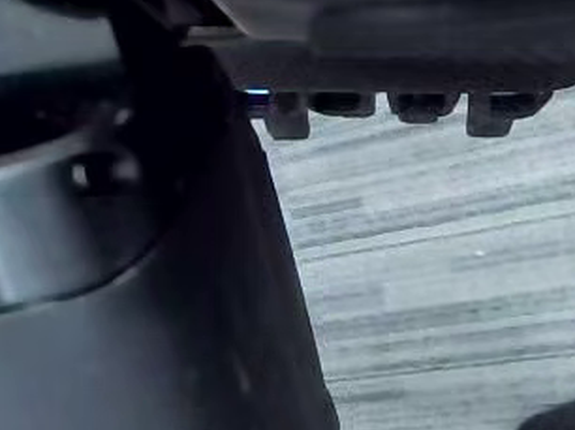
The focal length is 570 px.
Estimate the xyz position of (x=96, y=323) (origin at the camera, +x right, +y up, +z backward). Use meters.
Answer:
(-0.015, -0.009, -0.047)

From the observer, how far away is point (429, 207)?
2.028 feet

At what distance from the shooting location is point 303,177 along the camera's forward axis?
68.4 cm

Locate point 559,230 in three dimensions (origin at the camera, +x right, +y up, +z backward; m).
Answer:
(0.278, -0.016, -0.560)

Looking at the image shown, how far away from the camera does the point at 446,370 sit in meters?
0.606

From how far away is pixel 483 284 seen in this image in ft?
1.937

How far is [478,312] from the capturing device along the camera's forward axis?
0.593 meters

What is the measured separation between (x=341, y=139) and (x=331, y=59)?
1.986 feet

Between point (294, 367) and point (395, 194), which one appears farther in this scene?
point (395, 194)

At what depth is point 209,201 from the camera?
0.171 ft

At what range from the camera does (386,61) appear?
0.067 m

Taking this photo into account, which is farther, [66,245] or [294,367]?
[294,367]

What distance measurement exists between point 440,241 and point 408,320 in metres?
0.096

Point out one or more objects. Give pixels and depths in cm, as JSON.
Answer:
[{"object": "carpet", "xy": [513, 282], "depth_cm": 57.8}]

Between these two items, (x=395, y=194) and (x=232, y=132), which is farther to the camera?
(x=395, y=194)

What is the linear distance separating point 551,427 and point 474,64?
1.942 ft

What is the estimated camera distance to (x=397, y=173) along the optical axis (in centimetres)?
63.5
